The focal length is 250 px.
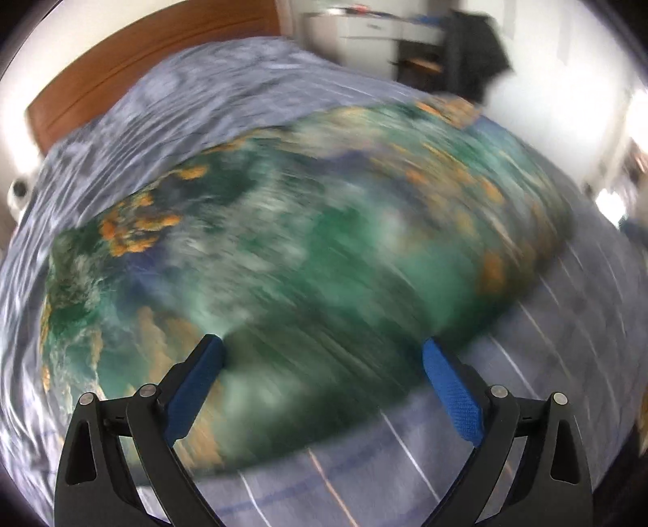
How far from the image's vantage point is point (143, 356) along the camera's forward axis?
106 millimetres

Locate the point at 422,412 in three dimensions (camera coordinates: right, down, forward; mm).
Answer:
(56, 80, 114)

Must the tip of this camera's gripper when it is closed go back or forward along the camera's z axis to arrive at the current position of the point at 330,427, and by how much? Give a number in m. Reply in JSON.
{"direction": "back", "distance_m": 0.024}

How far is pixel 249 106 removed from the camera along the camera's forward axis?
0.460m

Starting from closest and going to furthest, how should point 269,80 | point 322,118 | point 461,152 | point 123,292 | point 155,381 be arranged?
point 155,381, point 123,292, point 461,152, point 322,118, point 269,80

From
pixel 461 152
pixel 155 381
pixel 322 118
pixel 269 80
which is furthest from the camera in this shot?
pixel 269 80

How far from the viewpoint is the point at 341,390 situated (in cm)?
10.8

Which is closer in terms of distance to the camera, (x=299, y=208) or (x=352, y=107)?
(x=299, y=208)

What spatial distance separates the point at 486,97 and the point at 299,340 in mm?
2266

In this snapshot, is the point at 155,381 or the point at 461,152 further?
the point at 461,152

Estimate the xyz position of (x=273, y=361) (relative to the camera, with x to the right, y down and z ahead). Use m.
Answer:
(-0.022, 0.043, 0.109)

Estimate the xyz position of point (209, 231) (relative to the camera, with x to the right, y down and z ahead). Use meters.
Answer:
(-0.073, -0.024, 0.150)

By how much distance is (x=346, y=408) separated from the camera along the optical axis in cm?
10.8

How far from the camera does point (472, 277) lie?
127mm

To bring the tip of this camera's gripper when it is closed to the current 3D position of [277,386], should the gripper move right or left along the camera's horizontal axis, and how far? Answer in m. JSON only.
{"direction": "left", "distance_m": 0.020}

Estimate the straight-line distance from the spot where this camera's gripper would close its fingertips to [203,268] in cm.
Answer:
7.6

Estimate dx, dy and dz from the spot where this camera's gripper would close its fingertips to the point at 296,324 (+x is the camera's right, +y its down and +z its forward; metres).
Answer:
(-0.012, -0.008, -0.014)

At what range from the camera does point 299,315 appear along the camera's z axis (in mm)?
119

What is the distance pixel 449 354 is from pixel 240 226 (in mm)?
135

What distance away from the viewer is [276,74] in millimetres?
658

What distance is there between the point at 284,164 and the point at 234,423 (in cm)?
17.6

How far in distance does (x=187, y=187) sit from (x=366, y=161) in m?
0.151

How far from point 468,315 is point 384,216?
0.077 m

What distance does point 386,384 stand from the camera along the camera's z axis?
113 mm

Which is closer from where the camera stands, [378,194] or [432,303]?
[432,303]

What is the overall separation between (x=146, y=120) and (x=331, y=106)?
0.772 meters

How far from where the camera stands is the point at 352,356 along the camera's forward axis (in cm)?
11.3
